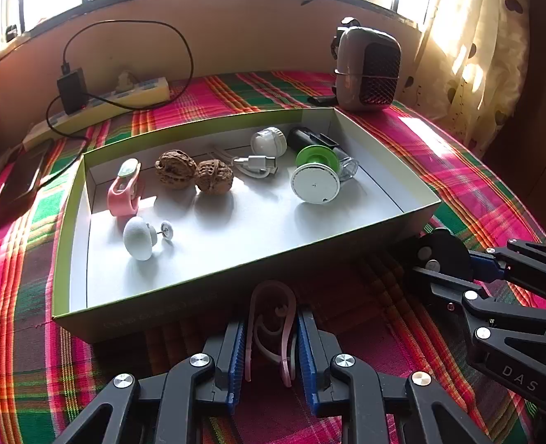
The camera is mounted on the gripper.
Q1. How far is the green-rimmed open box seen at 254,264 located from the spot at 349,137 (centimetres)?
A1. Somewhere around 18.0 cm.

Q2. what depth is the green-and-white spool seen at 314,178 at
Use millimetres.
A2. Close to 170 mm.

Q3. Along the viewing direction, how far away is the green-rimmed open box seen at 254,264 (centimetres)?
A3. Close to 10.7 cm.

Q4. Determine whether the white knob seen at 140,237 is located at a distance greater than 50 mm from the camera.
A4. yes

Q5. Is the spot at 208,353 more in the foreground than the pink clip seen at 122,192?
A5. yes

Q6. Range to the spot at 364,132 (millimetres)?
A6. 211 mm from the camera.

